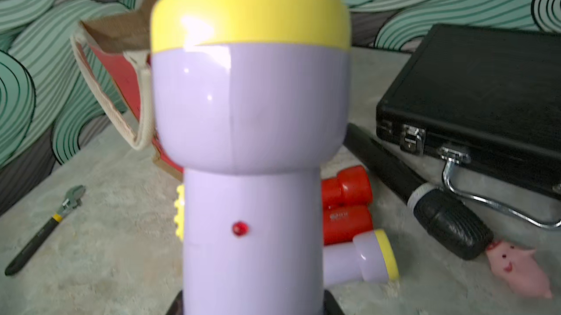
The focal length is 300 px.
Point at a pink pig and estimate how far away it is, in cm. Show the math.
Location: (515, 267)
Opposite edges: (514, 291), (525, 249)
Apparent size = √((525 − 514)² + (291 − 249)²) = 43 px
Real size ≈ 3.6 cm
Distance = focal length × real size ÷ apparent size = 300 × 3.6 ÷ 43 = 25.1 cm
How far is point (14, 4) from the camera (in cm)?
52.3
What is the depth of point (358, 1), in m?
0.57
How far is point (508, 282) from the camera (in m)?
0.27
